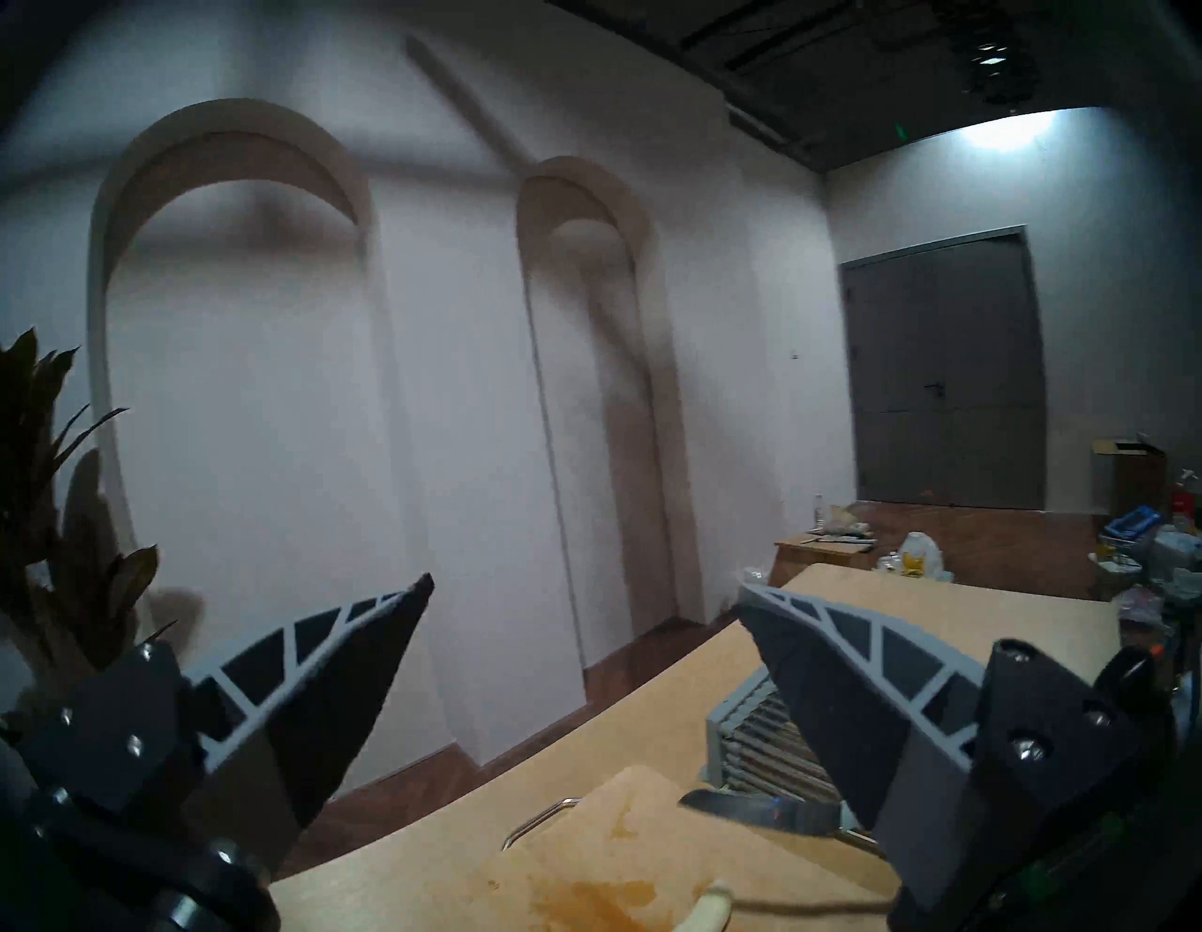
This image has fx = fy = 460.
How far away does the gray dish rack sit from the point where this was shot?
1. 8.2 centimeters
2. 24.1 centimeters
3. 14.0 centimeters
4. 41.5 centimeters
4
